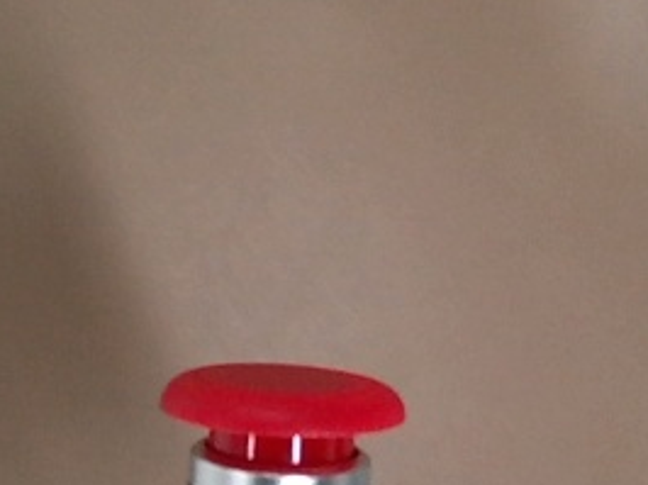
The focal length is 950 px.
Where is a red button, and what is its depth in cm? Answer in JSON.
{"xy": [269, 415], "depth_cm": 14.2}
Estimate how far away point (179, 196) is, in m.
0.45
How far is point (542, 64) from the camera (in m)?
0.47
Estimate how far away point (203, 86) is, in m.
0.45
